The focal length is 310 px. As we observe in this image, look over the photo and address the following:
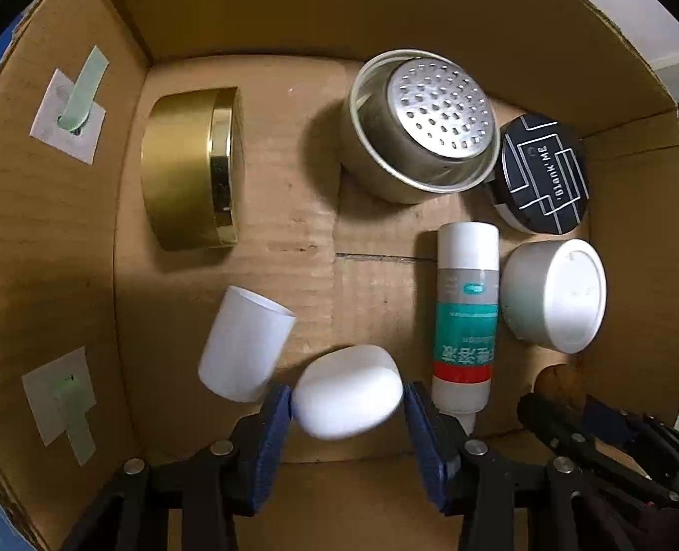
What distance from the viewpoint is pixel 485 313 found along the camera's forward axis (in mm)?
122

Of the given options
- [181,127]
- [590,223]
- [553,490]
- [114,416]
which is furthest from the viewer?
[590,223]

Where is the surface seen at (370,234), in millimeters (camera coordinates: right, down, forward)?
(14, -19, 142)

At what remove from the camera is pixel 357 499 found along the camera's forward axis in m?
0.115

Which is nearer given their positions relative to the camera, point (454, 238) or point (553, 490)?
point (553, 490)

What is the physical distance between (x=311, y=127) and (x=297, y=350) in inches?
4.21

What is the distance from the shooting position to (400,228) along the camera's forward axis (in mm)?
145

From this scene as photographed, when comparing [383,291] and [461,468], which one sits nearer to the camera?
[461,468]

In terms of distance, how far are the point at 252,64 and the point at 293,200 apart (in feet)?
0.270

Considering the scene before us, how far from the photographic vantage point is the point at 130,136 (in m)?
0.118

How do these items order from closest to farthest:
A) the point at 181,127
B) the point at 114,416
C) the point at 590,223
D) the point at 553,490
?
the point at 553,490 → the point at 181,127 → the point at 114,416 → the point at 590,223

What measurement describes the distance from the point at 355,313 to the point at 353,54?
5.50 inches

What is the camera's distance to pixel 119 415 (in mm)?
114

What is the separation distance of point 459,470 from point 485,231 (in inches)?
3.76

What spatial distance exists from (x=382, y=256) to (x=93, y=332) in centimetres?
14.1

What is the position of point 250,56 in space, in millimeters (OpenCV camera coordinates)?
(-47, -119, 128)

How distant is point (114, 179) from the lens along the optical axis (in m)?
0.115

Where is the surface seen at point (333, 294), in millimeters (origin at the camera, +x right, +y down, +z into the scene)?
(-3, 9, 140)

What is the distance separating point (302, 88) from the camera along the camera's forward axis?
0.134 metres

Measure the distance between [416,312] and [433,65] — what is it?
0.376ft

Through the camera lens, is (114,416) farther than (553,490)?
Yes

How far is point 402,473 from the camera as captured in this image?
13.5 cm

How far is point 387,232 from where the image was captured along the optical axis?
0.471 ft
